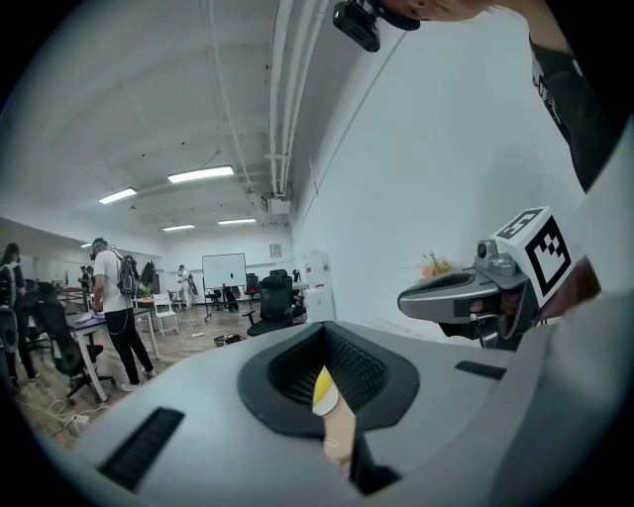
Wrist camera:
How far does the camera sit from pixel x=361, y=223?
1.03 metres
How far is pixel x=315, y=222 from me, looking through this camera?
2.24 metres
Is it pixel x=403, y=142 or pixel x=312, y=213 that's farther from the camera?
Pixel x=312, y=213
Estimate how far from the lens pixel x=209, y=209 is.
4.15 metres
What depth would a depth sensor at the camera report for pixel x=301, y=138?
2.41 metres
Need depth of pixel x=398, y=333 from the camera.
0.60 metres
